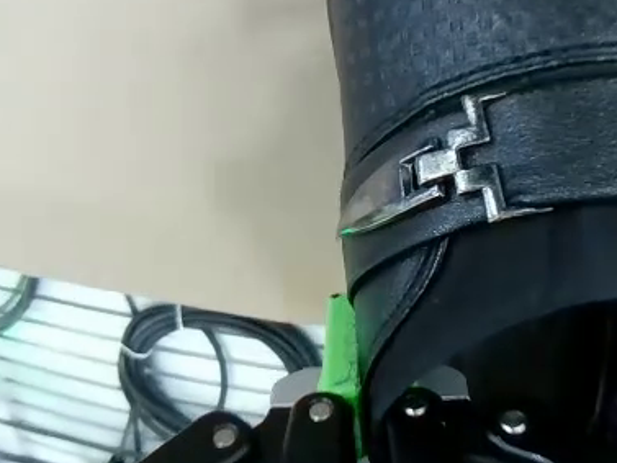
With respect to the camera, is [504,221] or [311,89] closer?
[504,221]

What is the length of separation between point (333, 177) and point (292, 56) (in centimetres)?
5.6

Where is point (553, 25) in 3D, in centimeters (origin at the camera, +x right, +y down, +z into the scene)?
(4.0, -3.4, 8.8)

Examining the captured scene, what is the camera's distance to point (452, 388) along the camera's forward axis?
110mm

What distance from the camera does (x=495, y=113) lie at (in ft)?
0.30

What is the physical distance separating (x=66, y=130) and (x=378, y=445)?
0.752ft

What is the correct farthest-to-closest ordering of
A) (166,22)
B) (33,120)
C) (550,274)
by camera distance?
(33,120) > (166,22) > (550,274)

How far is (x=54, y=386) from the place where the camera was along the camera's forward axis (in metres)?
0.55

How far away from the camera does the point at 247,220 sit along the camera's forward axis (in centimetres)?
27.7

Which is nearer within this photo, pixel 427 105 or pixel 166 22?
pixel 427 105

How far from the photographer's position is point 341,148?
0.26 metres

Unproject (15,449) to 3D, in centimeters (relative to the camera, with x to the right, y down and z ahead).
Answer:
(-33.3, 24.6, 58.3)

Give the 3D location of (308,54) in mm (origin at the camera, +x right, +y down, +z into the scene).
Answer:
(-1, -73, 239)

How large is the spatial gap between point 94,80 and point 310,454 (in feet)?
0.71

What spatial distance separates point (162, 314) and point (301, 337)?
0.374 ft

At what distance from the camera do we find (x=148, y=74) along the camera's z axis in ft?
0.83

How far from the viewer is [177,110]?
0.26 meters

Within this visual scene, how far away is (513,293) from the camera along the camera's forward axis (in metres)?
0.09

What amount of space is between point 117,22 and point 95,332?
33.8cm

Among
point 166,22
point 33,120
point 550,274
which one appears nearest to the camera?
point 550,274

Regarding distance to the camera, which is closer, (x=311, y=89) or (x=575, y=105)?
(x=575, y=105)

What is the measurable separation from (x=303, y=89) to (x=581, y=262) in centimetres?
18.1

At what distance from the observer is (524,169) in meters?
0.09
